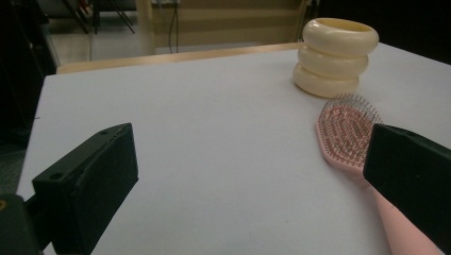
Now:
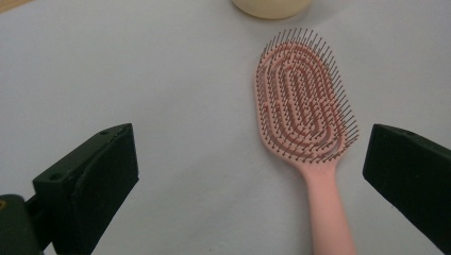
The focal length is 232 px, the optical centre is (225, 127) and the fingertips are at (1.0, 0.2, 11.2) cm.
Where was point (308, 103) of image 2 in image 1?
[361, 141]
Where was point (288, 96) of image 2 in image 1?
[345, 134]
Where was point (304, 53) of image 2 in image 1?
[354, 113]
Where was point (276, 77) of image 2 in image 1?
[334, 123]
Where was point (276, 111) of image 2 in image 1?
[336, 141]
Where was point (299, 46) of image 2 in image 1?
[349, 108]
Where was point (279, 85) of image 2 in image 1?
[336, 128]
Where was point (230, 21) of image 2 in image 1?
[295, 93]
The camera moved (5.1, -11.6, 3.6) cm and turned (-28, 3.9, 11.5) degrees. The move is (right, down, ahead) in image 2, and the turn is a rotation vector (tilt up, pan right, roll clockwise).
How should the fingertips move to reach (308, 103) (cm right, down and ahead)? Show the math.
Match in image 1: (361, 141)
Lens distortion: small
Without the rotation = (361, 141) rotated by (28, -3.9, -11.5) degrees = (344, -6)
Parallax in y = -6 - 103 = -109 px
Pixels from centre = -6 - 127 = -133 px
Depth = (focal length × move down - pixels from centre × move ahead) / parallax = (232 × (-11.6) - (-133) × 3.6) / (-109) = (-2691.2 - (-478.8)) / (-109) = -2212.4 / (-109) = 20.3 cm
Right of the camera = (x - centre x) × depth / focal length = (308 - 225) × 20.3 / 232 = 7.3 cm
Down from the camera = (y - centre y) × depth / focal length = (103 - 127) × 20.3 / 232 = -2.1 cm
From the fingertips = (right, down, depth) - fingertips = (7.3, -2.1, 20.3) - (1.0, 0.2, 11.2) = (6.3, -2.3, 9.1) cm
Would closing now pinch that exact spot? no
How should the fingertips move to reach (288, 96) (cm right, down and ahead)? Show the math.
Match in image 1: (345, 134)
Lens distortion: small
Without the rotation = (345, 134) rotated by (28, -3.9, -11.5) degrees = (327, -12)
Parallax in y = -12 - 96 = -108 px
Pixels from centre = -12 - 127 = -139 px
Depth = (focal length × move down - pixels from centre × move ahead) / parallax = (232 × (-11.6) - (-139) × 3.6) / (-108) = (-2691.2 - (-500.4)) / (-108) = -2190.8 / (-108) = 20.3 cm
Right of the camera = (x - centre x) × depth / focal length = (288 - 225) × 20.3 / 232 = 5.5 cm
Down from the camera = (y - centre y) × depth / focal length = (96 - 127) × 20.3 / 232 = -2.7 cm
From the fingertips = (right, down, depth) - fingertips = (5.5, -2.7, 20.3) - (1.0, 0.2, 11.2) = (4.5, -2.9, 9.1) cm
Would closing now pinch that exact spot? no
